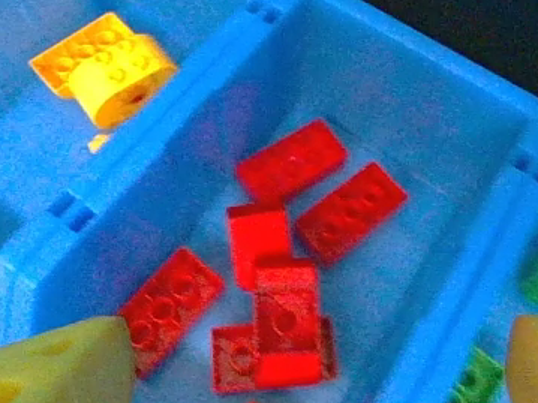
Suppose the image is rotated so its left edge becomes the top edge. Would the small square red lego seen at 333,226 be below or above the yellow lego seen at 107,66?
Below.
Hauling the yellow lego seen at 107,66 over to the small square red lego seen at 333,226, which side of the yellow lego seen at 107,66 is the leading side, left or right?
Right.
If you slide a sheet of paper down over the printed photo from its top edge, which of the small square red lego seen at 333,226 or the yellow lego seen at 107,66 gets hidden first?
The yellow lego.
